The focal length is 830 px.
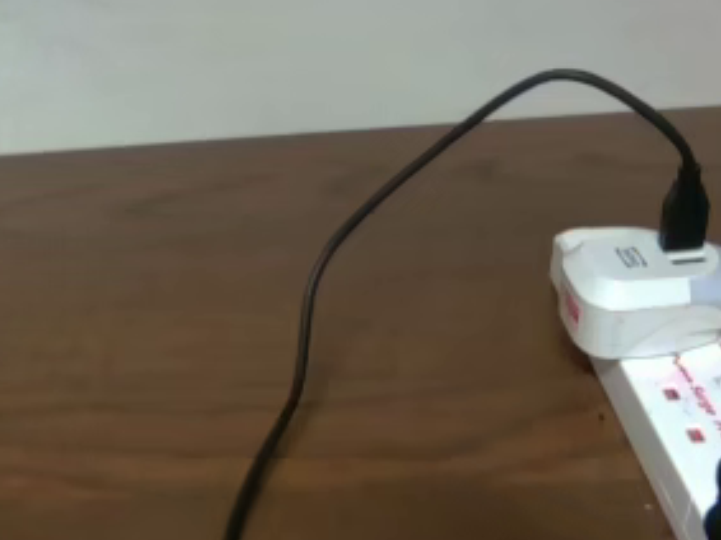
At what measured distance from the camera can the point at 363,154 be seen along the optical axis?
1.916 feet

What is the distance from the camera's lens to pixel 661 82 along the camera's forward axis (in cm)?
62.4

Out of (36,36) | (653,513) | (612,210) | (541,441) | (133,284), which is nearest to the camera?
(653,513)

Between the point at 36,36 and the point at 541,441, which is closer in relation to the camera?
the point at 541,441

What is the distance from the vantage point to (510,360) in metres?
0.386

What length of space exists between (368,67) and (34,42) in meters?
0.240

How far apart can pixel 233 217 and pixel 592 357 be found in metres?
0.240

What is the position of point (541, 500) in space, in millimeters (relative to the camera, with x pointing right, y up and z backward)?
(66, -85, -315)

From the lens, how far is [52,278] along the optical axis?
46.4 centimetres

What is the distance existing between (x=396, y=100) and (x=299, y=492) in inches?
14.45

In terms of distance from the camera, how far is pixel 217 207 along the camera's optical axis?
1.731 feet

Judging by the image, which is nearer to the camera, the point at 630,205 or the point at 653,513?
the point at 653,513

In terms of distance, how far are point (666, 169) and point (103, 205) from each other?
0.362 m

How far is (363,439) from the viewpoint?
0.345 m

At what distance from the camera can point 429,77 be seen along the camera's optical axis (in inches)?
24.01

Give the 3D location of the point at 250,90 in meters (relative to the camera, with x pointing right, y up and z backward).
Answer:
(-0.081, 0.132, -0.602)

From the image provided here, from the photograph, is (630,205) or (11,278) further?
(630,205)

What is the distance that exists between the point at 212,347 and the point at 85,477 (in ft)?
0.308

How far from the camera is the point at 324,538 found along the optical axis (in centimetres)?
30.3

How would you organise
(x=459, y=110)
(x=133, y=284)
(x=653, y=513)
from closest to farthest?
(x=653, y=513), (x=133, y=284), (x=459, y=110)

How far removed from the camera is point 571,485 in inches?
12.67

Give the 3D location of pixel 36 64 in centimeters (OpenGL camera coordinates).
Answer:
(-23.5, 14.9, -57.7)
